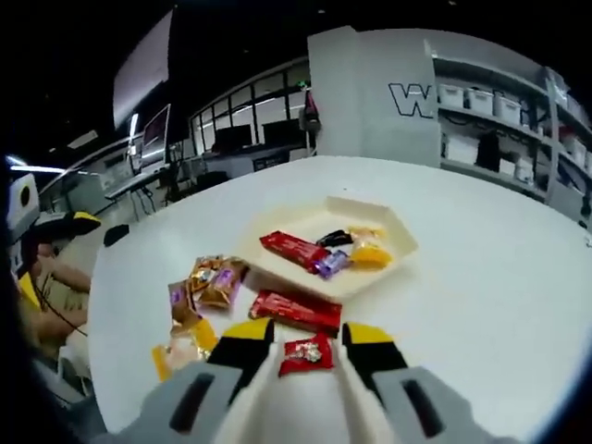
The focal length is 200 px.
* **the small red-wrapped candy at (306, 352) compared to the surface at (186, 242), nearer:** the small red-wrapped candy at (306, 352)
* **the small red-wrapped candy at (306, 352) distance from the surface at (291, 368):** 17 mm
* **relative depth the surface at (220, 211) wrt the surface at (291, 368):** 306 mm
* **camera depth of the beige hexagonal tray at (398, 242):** 220 mm
